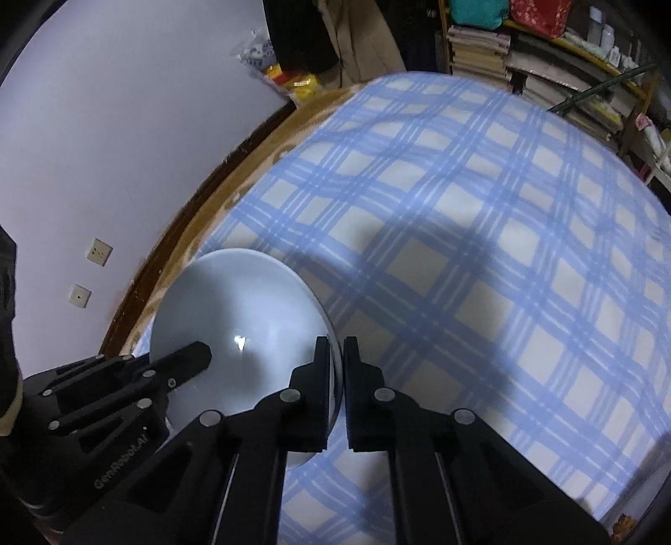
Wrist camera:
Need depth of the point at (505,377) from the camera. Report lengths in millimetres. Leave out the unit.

119

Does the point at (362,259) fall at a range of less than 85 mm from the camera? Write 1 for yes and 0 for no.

0

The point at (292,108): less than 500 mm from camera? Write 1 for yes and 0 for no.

0

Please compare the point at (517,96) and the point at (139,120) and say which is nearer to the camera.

point at (517,96)

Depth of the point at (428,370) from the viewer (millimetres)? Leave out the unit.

134

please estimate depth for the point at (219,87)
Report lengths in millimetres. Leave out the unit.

662

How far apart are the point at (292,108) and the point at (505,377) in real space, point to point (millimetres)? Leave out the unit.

1180

